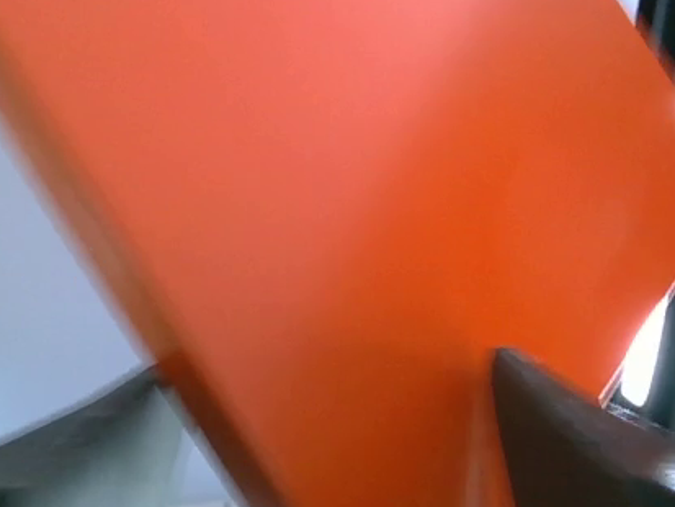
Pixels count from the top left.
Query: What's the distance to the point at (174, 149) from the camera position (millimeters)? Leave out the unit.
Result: 120
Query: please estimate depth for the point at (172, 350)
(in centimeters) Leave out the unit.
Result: 11.9
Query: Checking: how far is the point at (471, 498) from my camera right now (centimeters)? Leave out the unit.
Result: 13.0
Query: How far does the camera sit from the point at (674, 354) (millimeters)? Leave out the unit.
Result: 2398
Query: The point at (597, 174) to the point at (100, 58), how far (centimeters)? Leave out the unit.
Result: 13.6
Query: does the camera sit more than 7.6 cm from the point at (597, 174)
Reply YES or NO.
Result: YES
